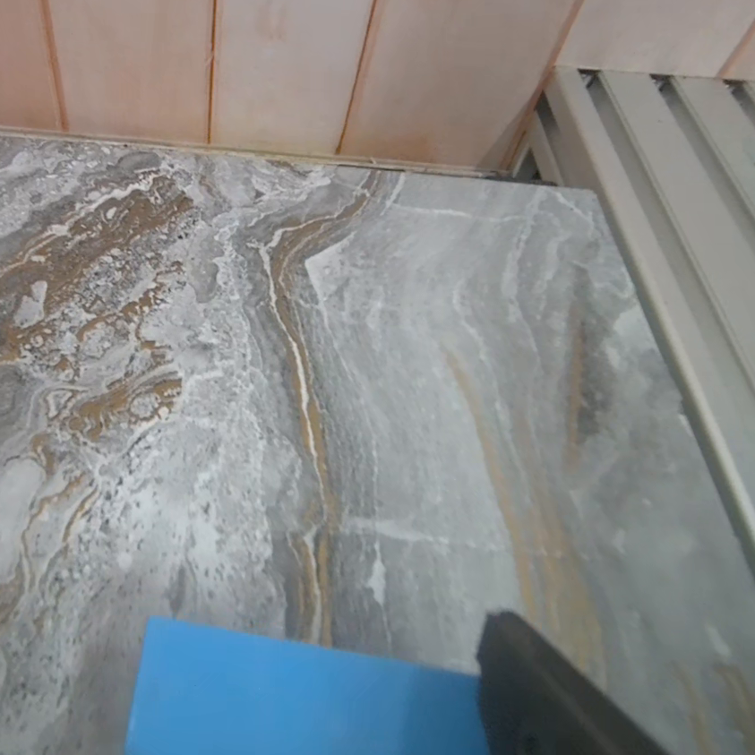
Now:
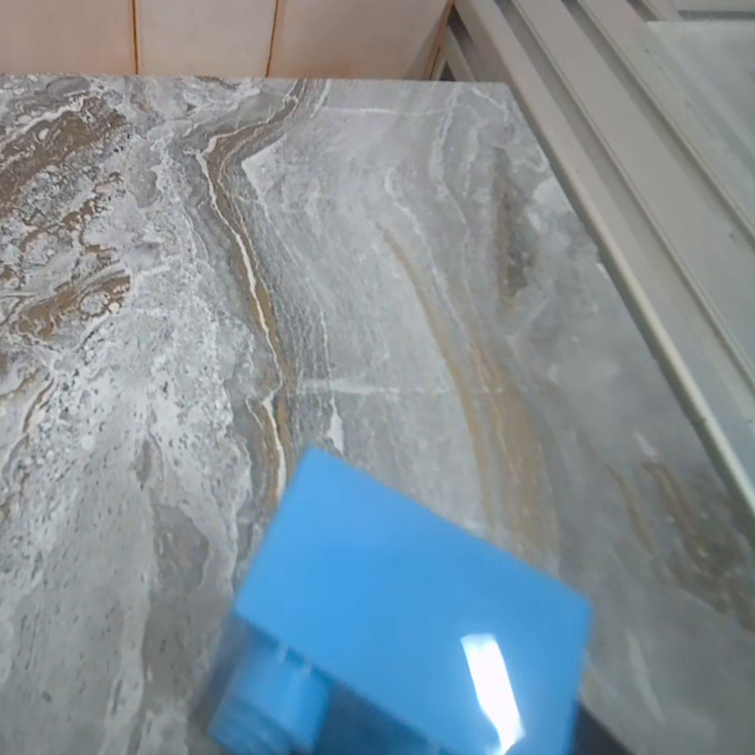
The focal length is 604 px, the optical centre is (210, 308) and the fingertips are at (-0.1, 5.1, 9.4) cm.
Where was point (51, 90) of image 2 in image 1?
[122, 166]
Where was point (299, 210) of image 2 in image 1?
[360, 320]
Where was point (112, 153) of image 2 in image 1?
[176, 240]
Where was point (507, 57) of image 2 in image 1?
[597, 158]
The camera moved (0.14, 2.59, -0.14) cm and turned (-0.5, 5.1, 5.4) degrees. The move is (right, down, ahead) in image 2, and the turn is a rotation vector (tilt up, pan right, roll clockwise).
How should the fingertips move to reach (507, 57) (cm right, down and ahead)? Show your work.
Same point in image 1: (597, 158)
Lens distortion: small, but non-square pixels can throw off triangulation
Depth by eye ≈ 23.4 cm
Right of the camera ≈ 11.5 cm
Down from the camera ≈ -9.1 cm
Offset = (right, down, depth) - fingertips = (11.5, -9.1, 23.4) - (-0.1, 5.1, 9.4) = (11.6, -14.2, 14.0) cm
If I closed now, would that point be between the fingertips? no
